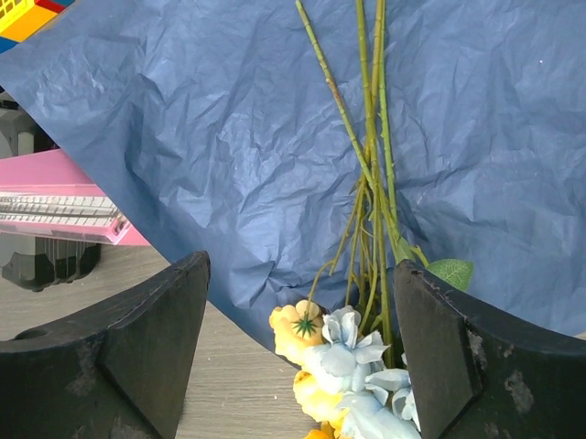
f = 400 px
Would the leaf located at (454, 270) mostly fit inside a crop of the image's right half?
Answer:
yes
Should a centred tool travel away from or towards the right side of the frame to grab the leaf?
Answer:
towards
